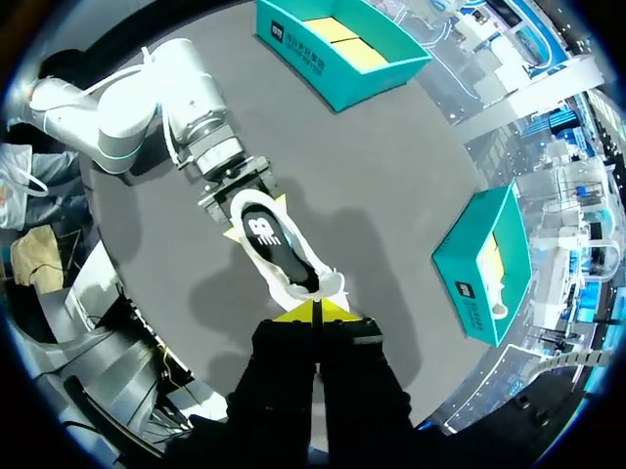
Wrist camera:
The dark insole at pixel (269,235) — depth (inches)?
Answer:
Estimated at 13.2 inches.
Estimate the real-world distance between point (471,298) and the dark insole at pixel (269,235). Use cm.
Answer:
Best guess: 48.6 centimetres.
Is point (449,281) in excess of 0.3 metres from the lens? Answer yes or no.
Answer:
yes
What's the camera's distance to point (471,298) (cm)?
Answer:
Close to 38.0 centimetres.
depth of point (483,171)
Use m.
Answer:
Maybe 0.535 metres.
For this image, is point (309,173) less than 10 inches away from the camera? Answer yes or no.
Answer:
no
